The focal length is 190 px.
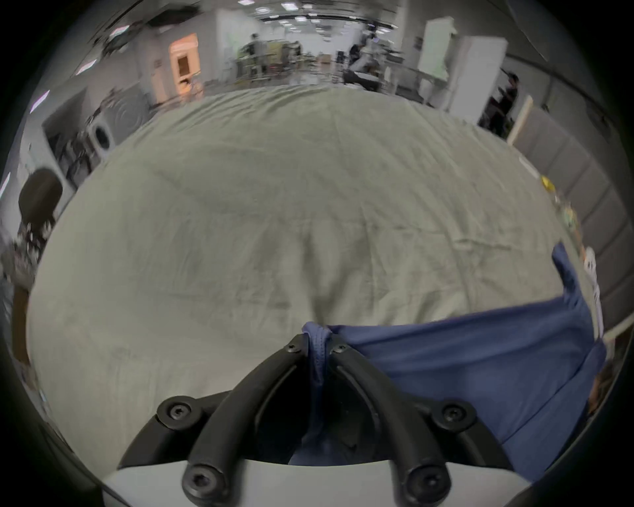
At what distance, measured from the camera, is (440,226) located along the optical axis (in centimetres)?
15.2

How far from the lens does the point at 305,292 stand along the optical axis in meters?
0.118

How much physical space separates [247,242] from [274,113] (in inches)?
12.37

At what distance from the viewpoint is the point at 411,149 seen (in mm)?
234

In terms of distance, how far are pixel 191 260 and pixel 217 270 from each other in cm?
2.7

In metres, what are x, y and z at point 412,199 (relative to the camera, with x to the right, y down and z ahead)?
(0.096, -0.055, 0.168)

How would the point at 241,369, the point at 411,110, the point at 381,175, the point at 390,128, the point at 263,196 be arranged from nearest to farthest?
the point at 241,369 < the point at 263,196 < the point at 381,175 < the point at 390,128 < the point at 411,110

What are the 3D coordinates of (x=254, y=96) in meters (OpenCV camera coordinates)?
(-0.188, -0.476, 0.413)

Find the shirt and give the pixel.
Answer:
[463,364]

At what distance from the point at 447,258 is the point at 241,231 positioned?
0.172m

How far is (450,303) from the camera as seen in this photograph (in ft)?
0.374

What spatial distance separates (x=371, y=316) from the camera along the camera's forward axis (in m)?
0.111

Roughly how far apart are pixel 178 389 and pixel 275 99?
56.7 cm

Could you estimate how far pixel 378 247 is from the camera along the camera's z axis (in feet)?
0.451

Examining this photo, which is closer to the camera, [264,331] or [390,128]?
[264,331]

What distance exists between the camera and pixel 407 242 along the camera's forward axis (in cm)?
14.0

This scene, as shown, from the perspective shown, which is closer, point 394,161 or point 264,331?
point 264,331

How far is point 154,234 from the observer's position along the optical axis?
0.141 metres
